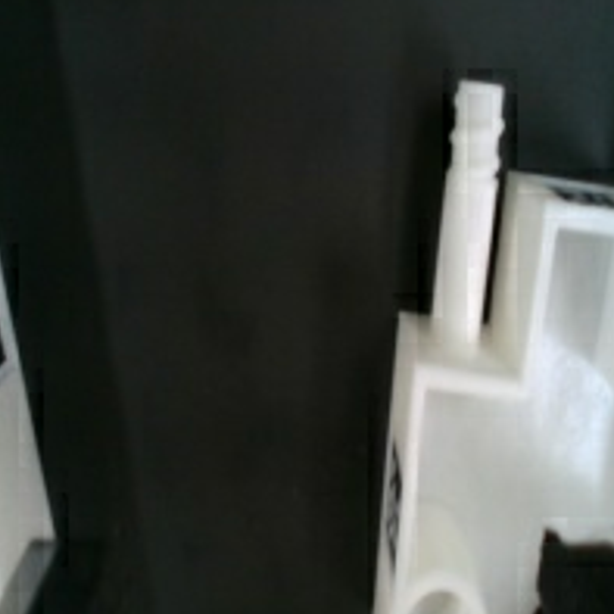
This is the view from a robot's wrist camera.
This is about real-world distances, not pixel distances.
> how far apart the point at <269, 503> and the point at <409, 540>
Going straight from the point at <269, 503> to the point at <409, 540> covers 0.056 metres.
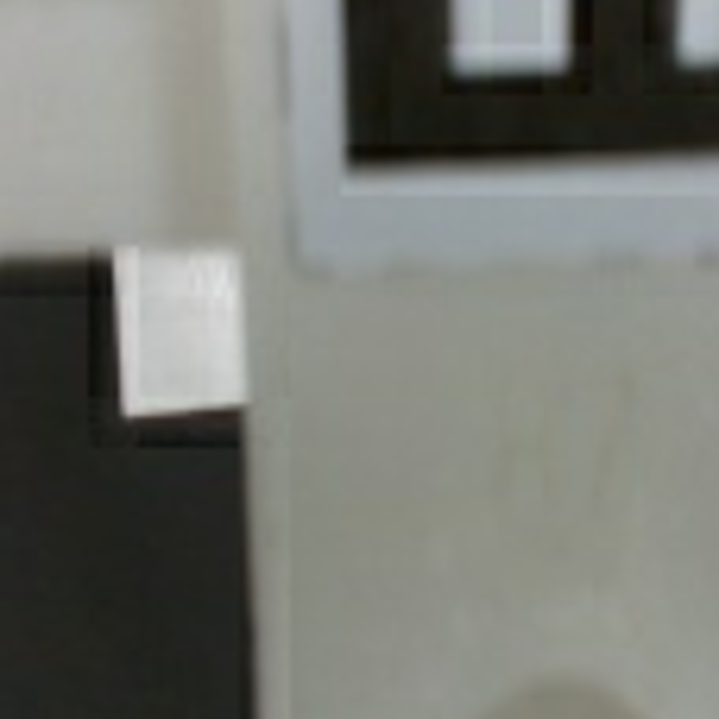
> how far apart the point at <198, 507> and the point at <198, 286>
Going straight from the point at <198, 507> to the point at <198, 286> covers 0.039 metres.
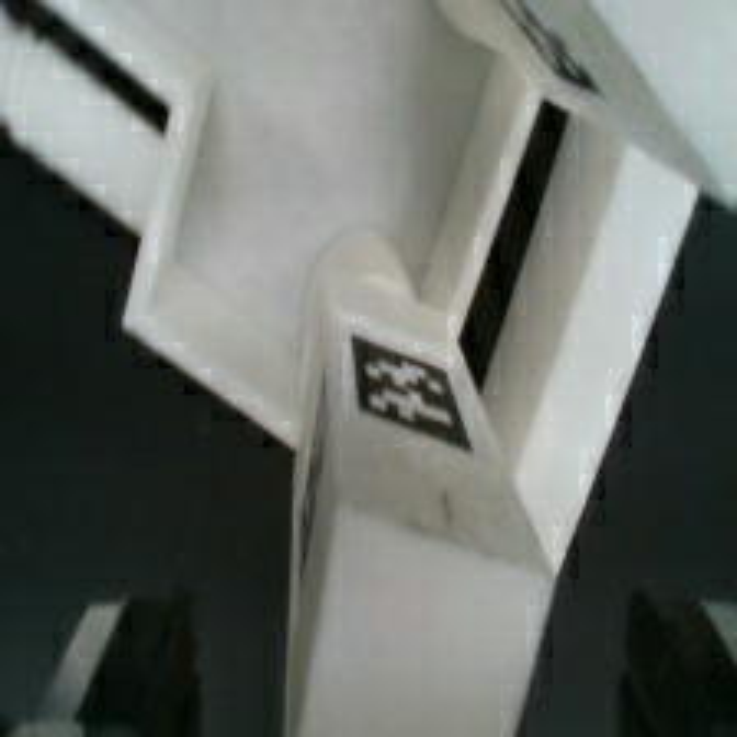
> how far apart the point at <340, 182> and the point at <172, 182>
Going straight from the point at <340, 182> to the point at <172, 182> covers 0.046 metres.
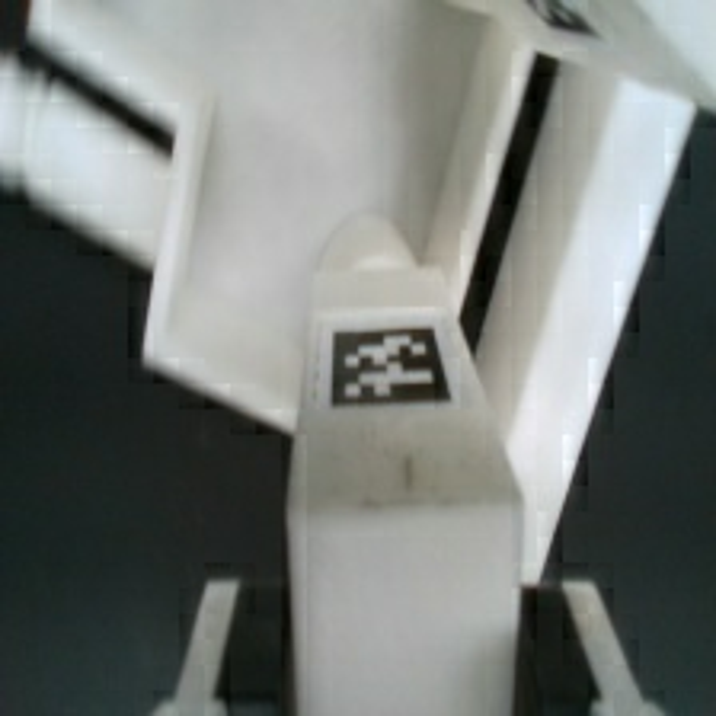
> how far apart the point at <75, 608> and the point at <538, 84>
Going straight from the point at <75, 608> to the point at <538, 84> covers 0.172 metres.
